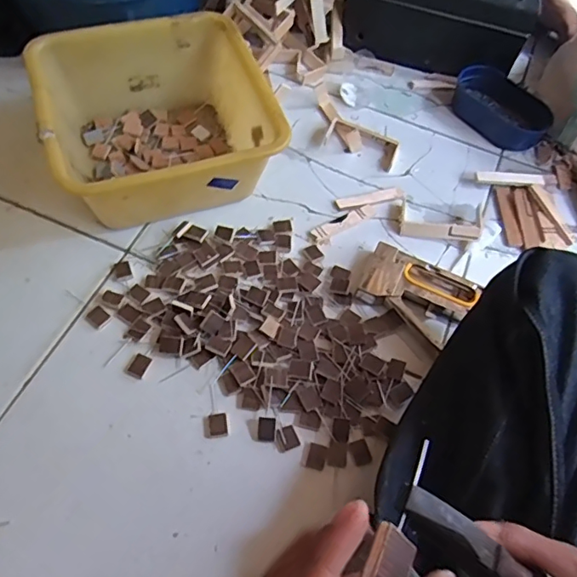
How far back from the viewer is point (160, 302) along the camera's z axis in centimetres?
61.0

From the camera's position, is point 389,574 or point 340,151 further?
point 340,151

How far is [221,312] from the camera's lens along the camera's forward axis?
23.42 inches

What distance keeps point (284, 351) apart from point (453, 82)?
21.48 inches

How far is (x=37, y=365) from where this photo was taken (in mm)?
568

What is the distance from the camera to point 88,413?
0.547 metres

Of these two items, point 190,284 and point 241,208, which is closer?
point 190,284

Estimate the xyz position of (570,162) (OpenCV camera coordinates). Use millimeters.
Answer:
(408, -182, 770)

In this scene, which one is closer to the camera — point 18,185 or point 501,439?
point 501,439

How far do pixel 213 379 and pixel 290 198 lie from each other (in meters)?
0.277

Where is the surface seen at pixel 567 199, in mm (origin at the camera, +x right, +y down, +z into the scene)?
(394, -126, 752)

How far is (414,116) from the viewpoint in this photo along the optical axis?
82.3 centimetres

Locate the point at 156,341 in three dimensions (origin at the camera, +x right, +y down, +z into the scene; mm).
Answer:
(-146, 59, 587)

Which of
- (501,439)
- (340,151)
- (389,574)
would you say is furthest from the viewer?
(340,151)

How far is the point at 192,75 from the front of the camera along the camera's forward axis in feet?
2.478

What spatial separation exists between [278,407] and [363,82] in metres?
0.546

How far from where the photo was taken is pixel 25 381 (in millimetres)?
557

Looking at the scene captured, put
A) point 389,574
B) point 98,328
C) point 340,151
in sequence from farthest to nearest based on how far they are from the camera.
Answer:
1. point 340,151
2. point 98,328
3. point 389,574

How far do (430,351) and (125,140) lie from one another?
488 mm

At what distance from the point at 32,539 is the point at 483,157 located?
0.747 m

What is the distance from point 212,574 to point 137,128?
56.3 centimetres

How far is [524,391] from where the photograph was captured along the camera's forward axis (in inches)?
17.09

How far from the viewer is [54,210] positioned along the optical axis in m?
0.672
